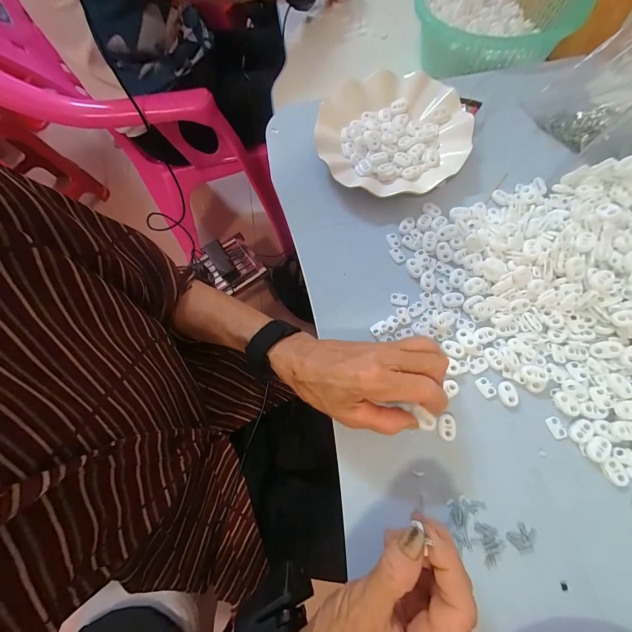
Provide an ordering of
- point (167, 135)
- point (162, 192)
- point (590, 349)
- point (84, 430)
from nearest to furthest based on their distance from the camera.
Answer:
point (84, 430) < point (590, 349) < point (167, 135) < point (162, 192)

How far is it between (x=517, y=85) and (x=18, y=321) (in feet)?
1.876

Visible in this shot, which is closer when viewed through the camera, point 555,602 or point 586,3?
point 555,602

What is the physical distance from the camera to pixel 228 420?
0.352 meters

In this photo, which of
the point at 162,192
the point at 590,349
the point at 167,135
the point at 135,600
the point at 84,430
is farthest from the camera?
the point at 162,192

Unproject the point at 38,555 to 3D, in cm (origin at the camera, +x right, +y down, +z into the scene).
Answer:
(-16.8, 14.5, 16.5)

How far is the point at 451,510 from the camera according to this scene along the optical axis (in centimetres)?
22.9

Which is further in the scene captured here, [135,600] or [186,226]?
[186,226]

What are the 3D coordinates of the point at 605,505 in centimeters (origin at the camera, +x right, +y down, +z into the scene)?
(23.7, 15.5, 22.4)

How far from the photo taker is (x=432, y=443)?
9.63 inches

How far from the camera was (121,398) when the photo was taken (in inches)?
8.57

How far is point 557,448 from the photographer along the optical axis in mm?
238

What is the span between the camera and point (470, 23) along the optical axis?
387mm

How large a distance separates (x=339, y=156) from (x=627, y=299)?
1.049 feet

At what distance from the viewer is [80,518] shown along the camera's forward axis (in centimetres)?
19.3

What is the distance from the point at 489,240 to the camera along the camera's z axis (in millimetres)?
285

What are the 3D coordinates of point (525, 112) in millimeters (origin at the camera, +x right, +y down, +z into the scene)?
(266, -257, 346)

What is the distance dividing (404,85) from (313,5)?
423mm

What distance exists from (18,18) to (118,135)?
0.312 m

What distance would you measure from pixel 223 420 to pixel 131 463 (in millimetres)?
128

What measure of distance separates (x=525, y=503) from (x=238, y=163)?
893 mm

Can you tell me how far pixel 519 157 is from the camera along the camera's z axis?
1.089ft
